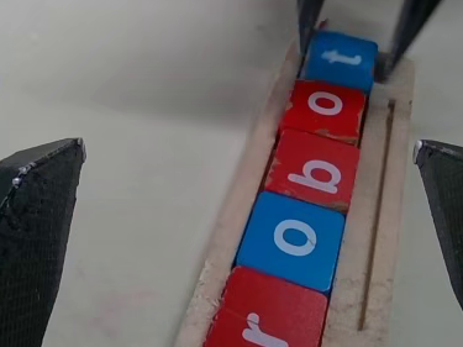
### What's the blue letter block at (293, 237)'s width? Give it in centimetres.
About 3.1 centimetres, judging by the image.

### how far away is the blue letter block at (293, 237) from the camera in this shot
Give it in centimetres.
The camera is 16.5 centimetres from the blue letter block at (293, 237).

